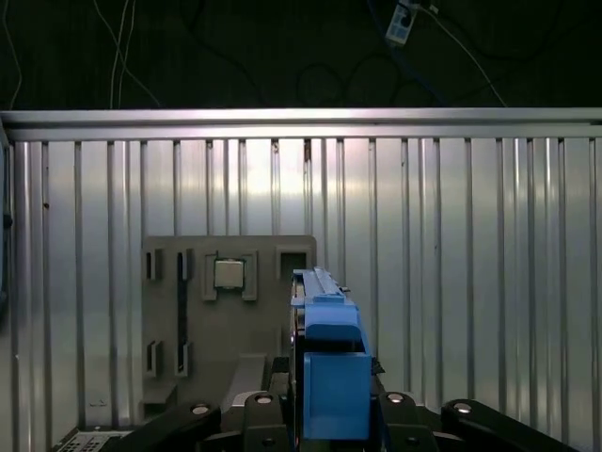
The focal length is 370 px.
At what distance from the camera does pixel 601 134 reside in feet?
1.530

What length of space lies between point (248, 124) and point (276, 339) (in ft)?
0.865

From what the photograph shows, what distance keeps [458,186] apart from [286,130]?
0.225 metres

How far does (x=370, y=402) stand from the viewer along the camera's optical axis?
116 mm

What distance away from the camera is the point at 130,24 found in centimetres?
128.4

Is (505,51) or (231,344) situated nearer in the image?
(231,344)

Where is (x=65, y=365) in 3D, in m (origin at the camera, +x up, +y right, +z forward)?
(-0.165, -0.284, 0.449)

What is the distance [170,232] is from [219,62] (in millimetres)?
1023

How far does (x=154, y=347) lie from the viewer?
0.422 meters

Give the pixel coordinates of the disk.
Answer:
[327, 367]

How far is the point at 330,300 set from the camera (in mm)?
136

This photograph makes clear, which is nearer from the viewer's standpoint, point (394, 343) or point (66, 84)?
point (394, 343)

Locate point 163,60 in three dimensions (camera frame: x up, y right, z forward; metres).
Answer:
(0.588, -0.470, 1.284)

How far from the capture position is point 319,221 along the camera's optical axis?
45.8cm

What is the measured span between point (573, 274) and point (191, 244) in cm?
47.7

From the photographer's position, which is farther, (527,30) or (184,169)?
(527,30)

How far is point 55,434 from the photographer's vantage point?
44.8 cm

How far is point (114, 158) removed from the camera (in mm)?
454
